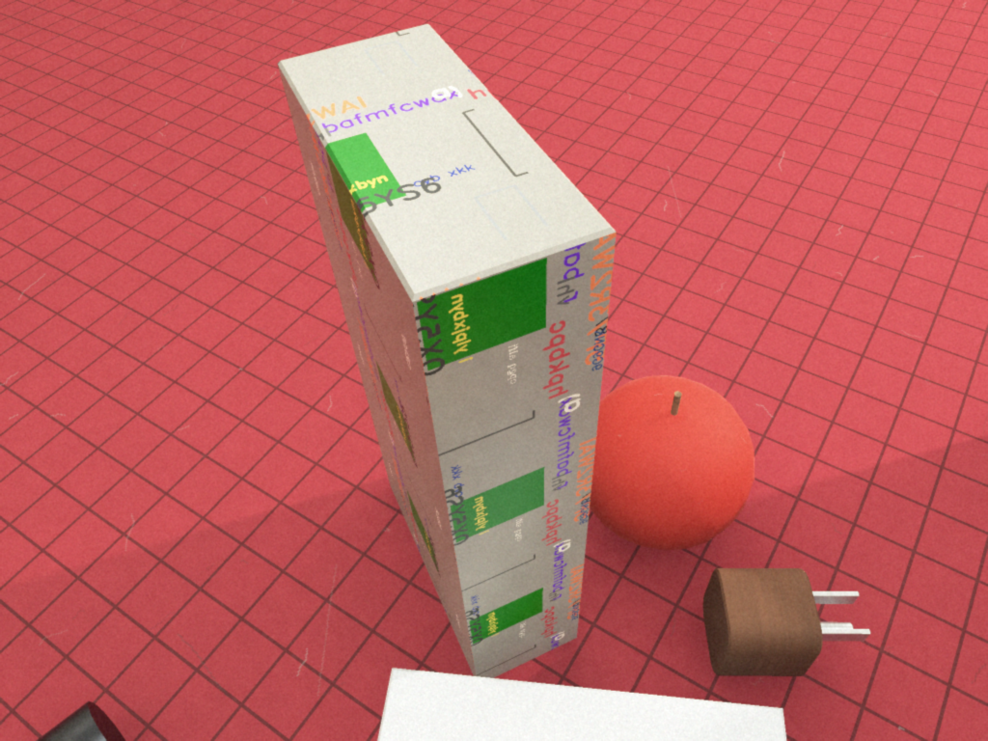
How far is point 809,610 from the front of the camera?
0.797ft

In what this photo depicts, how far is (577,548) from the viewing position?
22.0 cm

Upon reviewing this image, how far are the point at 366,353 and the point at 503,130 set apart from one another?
8.8cm

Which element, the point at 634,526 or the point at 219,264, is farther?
the point at 219,264

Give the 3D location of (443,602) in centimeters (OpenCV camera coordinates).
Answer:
(-1.8, 8.3, 27.5)

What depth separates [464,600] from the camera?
21.2 centimetres

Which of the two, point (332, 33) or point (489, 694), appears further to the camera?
point (332, 33)

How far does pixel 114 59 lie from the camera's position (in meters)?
0.570

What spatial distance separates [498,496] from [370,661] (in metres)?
0.124

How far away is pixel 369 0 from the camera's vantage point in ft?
2.021

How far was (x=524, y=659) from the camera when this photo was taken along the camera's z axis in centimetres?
26.5

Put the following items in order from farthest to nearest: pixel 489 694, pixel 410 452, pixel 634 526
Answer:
pixel 634 526
pixel 489 694
pixel 410 452

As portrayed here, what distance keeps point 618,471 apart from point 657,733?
0.080m

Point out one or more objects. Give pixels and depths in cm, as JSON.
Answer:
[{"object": "charger", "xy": [769, 621], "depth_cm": 24.1}]

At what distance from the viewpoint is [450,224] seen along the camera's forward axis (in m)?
0.137

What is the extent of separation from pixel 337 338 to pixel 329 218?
188 millimetres

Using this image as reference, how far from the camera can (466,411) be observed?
6.01 inches

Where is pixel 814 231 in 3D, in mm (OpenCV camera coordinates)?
(170, -74, 411)
